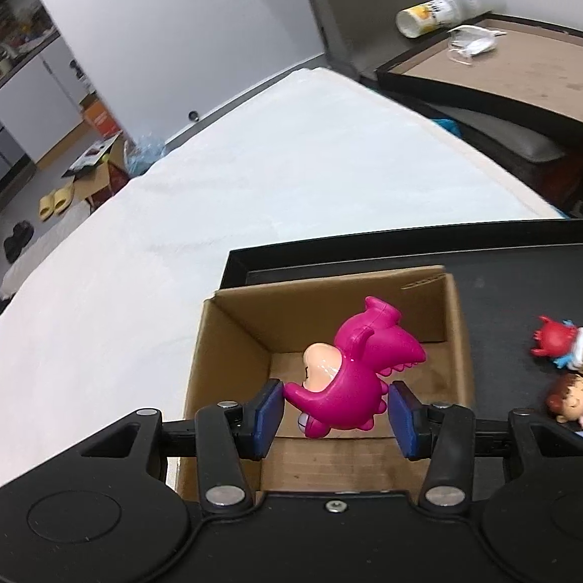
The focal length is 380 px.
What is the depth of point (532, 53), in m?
0.508
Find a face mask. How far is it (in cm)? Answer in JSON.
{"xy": [471, 41], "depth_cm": 53.4}
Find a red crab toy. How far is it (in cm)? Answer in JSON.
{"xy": [554, 340], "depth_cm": 23.5}
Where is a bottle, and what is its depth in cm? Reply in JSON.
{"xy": [430, 9], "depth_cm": 53.9}
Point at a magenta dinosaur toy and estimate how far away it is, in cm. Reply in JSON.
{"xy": [361, 373], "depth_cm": 13.4}
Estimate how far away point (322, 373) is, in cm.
13.2
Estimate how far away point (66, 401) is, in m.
0.352
